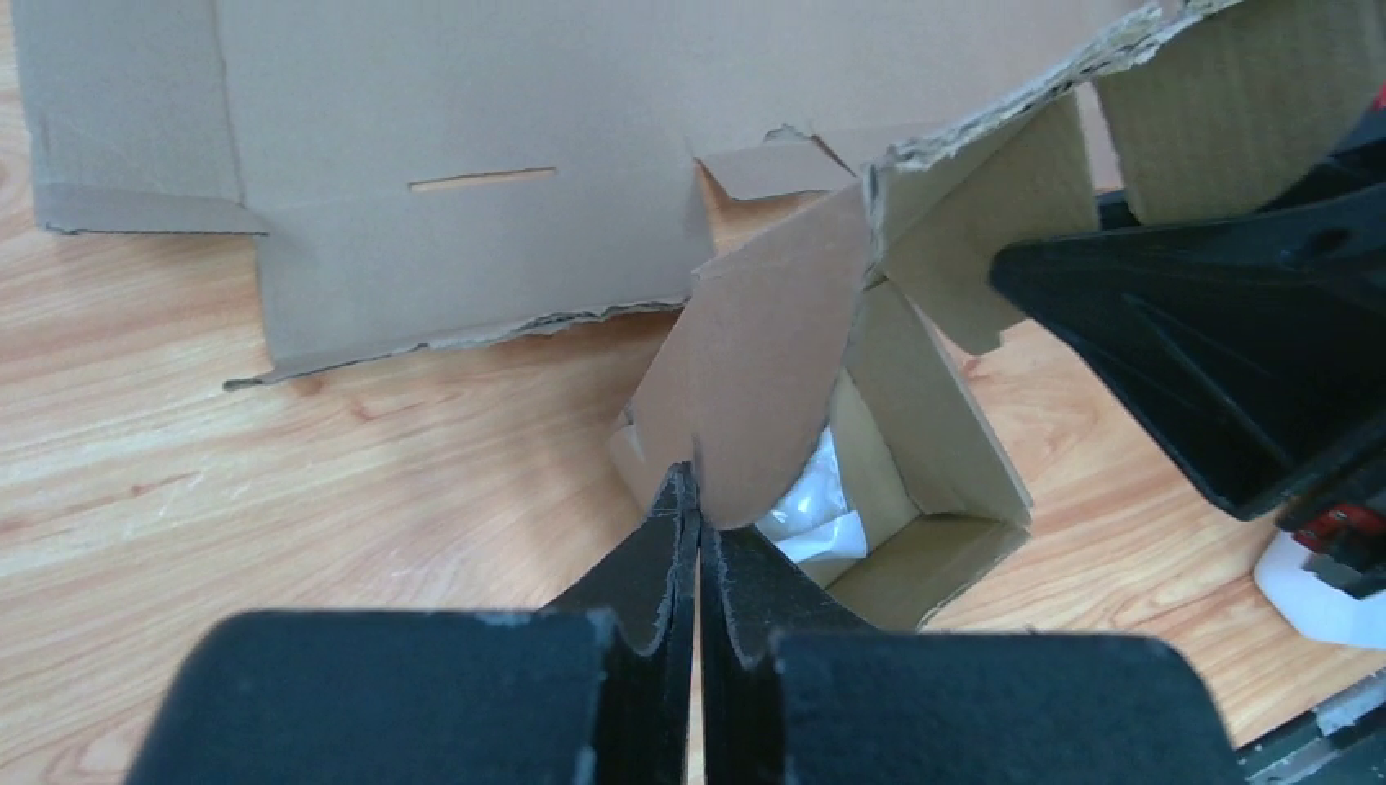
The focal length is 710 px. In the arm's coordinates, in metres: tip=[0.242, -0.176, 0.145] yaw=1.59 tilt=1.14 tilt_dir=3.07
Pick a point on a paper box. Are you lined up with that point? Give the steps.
Paper box: pixel (1239, 85)
Going straight down, the gripper lands at: (698, 482)
Gap right in the picture: about 0.089 m
Gap up in the picture: about 0.069 m
Picture right, in the arm's axes = (cos(yaw), sin(yaw)) = (cos(1.59), sin(1.59)) = (-0.019, 1.000)
Picture up, in the arm's axes = (-sin(yaw), cos(yaw)) = (-1.000, -0.019)
Move = gap right * picture right + gap up * picture up = 0.089 * (-0.019, 1.000) + 0.069 * (-1.000, -0.019) = (-0.071, 0.088) m
Target = tip + move = (0.242, -0.176) + (-0.071, 0.088) = (0.171, -0.088) m
Distance to move = sqrt((-0.071)^2 + 0.088^2) = 0.113 m
Lined up (within 0.02 m)? 0.113 >= 0.02, so no
